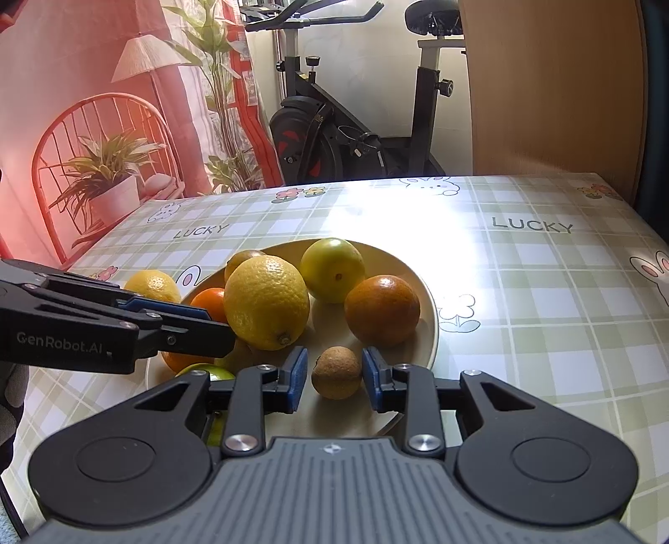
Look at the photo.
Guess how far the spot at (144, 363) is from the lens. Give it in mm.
Around 217 millimetres.
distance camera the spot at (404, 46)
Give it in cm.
95.7 centimetres or so.
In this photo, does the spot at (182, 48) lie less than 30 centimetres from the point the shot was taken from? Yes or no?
no
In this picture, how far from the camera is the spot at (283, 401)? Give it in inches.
Maybe 3.5 inches.
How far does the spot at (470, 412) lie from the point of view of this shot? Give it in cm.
7.0 centimetres.
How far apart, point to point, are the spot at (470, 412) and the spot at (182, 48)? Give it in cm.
Straight line: 103.0 centimetres.
